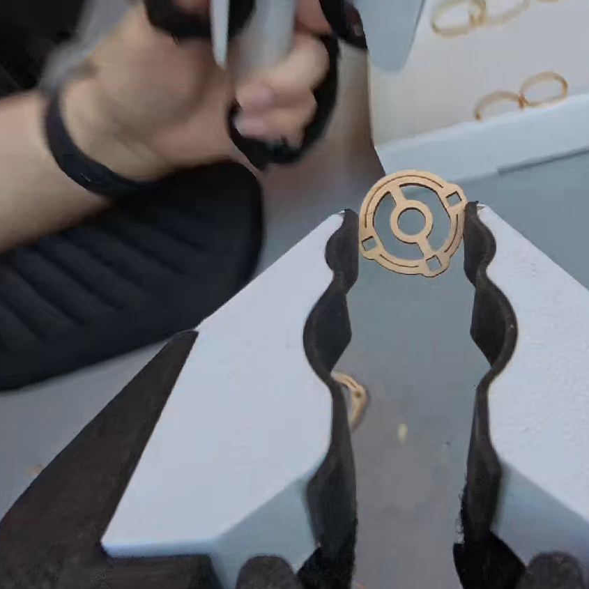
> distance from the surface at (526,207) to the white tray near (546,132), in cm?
3.8
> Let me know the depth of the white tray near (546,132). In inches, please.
9.9
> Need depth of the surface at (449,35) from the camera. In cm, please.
36.0
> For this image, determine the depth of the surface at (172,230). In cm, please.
33.6
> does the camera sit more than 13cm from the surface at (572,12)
yes
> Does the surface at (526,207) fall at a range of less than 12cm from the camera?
no
